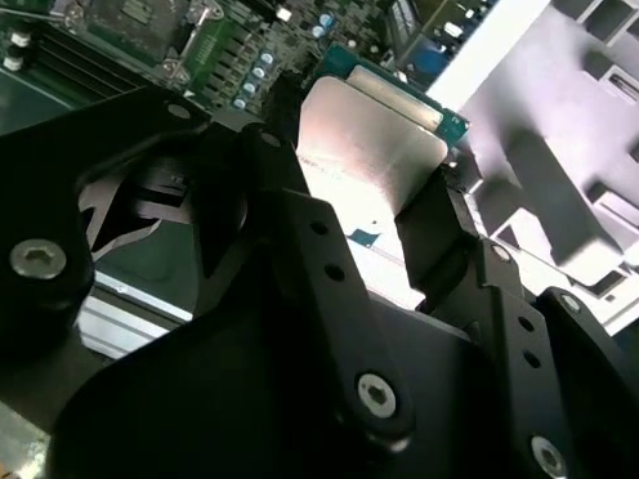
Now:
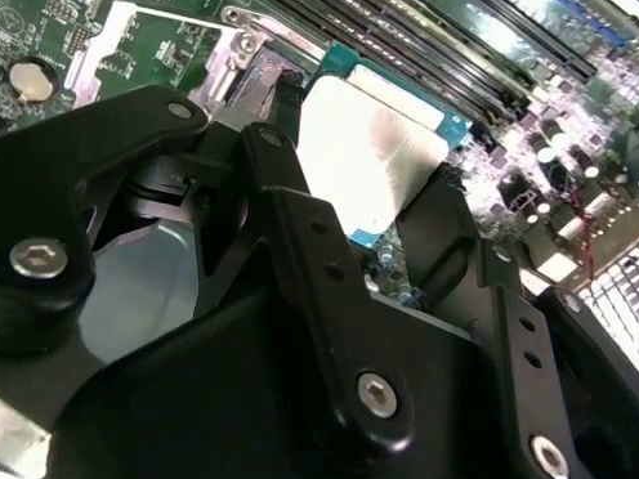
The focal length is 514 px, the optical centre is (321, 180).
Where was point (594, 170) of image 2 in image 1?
[353, 44]
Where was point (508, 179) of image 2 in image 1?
[302, 57]
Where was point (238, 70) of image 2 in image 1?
out of view
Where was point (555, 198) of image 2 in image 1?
hidden
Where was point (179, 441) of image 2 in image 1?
on the gripper
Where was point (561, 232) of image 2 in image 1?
hidden
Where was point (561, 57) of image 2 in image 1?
out of view
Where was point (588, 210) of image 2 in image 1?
hidden
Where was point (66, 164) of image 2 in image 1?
on the gripper
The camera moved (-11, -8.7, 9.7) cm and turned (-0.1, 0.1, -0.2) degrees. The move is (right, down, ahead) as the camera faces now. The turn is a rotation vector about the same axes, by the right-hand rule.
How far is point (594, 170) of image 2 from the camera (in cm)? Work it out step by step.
Match in image 1: (353, 44)
Lens distortion: small
Without the rotation = (353, 44) rotated by (0.1, -0.1, 0.2) degrees = (353, 43)
Shift in x = 353 - 594 = -241 px
Pixels from centre = 353 - 321 = 32 px
Depth = (focal length · move right - pixels from centre · move ahead) / shift = (514 · (-11) - 32 · 9.7) / (-241) = (-5654 - 310.4) / (-241) = -5964.4 / (-241) = 24.7 cm
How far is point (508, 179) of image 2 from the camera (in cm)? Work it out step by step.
Match in image 1: (302, 57)
Lens distortion: small
Without the rotation = (302, 57) rotated by (0.1, -0.1, 0.2) degrees = (302, 56)
Shift in x = 302 - 508 = -206 px
Pixels from centre = 302 - 321 = -19 px
Depth = (focal length · move right - pixels from centre · move ahead) / shift = (514 · (-11) - (-19) · 9.7) / (-206) = (-5654 - (-184.3)) / (-206) = -5469.7 / (-206) = 26.6 cm
